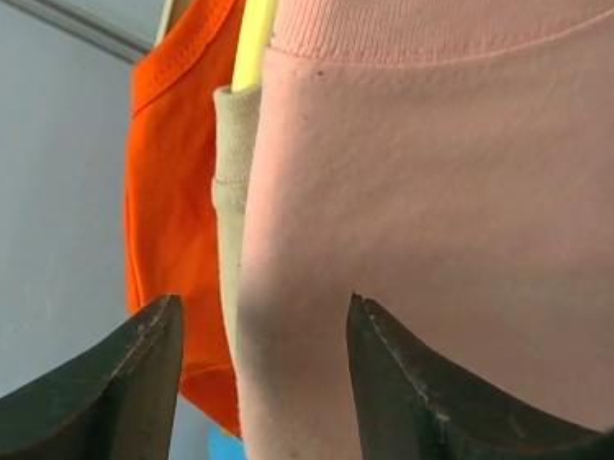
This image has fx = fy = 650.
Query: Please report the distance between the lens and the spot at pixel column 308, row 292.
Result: 6 in
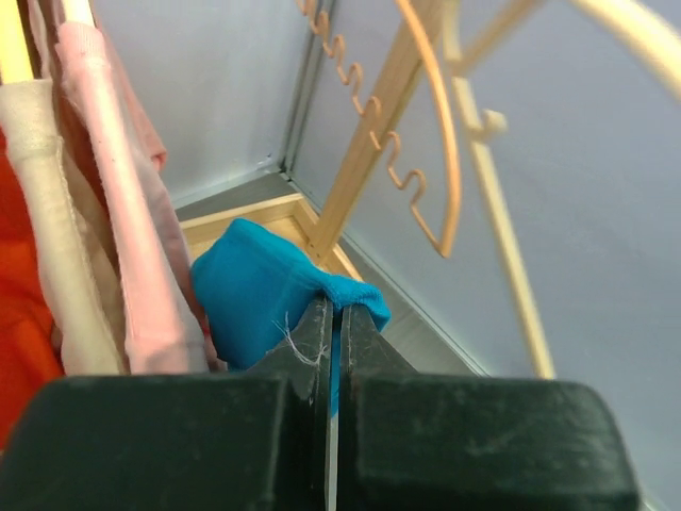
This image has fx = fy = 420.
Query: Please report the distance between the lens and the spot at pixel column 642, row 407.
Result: 24 in
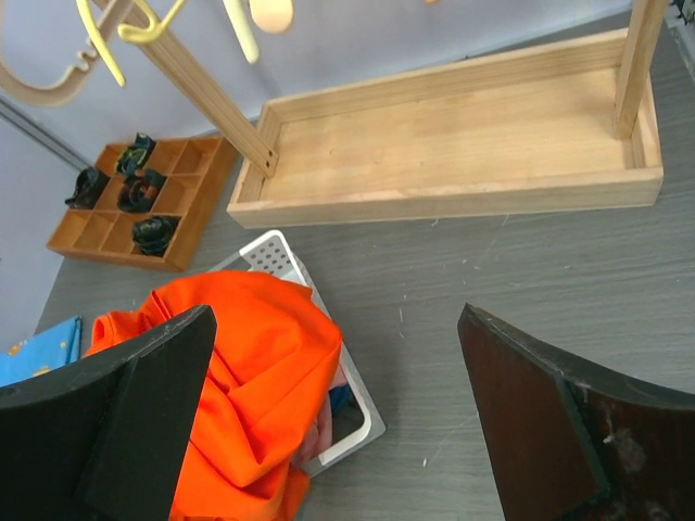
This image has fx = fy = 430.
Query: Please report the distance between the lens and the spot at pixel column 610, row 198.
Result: 19 in
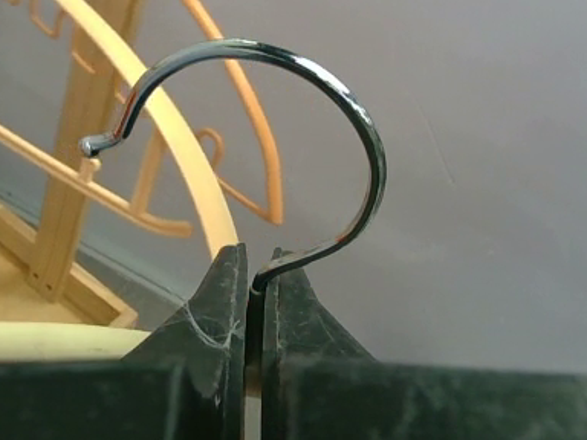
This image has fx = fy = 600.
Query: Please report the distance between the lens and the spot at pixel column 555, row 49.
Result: 21 in
